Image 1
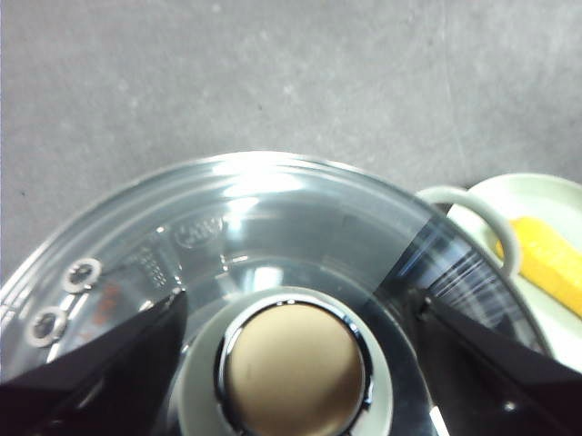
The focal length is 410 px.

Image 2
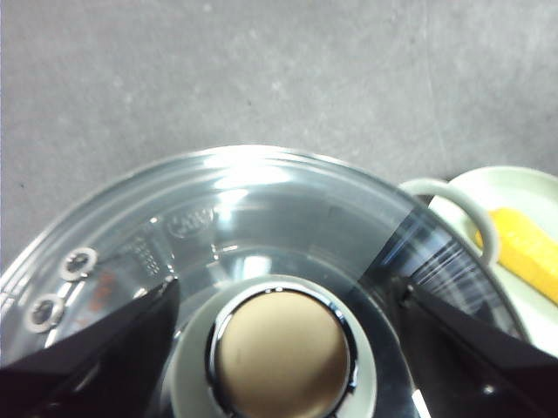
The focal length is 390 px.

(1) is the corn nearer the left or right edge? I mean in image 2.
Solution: right
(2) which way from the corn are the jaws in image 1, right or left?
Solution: left
